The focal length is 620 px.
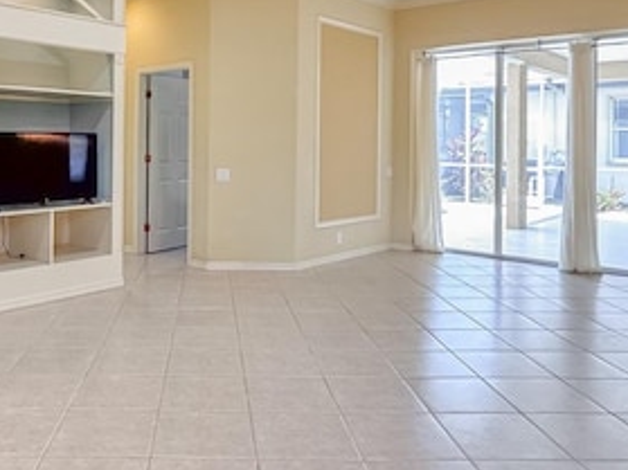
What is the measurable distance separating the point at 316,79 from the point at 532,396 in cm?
402

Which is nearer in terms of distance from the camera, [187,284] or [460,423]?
[460,423]

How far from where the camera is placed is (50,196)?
4923mm

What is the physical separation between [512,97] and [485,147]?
766 mm

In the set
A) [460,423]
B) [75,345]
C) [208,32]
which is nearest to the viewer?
[460,423]

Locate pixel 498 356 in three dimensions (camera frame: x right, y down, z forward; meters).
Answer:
(1.12, 0.72, 4.37)

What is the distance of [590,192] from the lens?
22.9 ft

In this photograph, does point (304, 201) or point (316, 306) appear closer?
point (316, 306)

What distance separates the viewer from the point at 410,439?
3151mm

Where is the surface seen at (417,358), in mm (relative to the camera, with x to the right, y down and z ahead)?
(605, 737, 4241)

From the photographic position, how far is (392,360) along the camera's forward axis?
13.7 ft

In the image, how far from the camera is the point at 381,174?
8.01 metres

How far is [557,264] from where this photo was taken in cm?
748

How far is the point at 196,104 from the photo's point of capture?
6315mm

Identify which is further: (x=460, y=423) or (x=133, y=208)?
(x=133, y=208)

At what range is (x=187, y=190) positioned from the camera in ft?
23.7

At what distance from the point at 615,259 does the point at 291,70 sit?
4.38 metres

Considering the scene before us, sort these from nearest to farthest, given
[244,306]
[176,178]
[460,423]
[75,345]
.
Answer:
1. [460,423]
2. [75,345]
3. [244,306]
4. [176,178]

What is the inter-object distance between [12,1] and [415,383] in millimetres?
4011

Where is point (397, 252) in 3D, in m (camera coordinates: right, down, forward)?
(0.95, 0.15, 8.01)

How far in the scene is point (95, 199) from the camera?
5326 millimetres

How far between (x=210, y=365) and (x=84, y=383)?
30.2 inches

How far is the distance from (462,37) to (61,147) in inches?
192
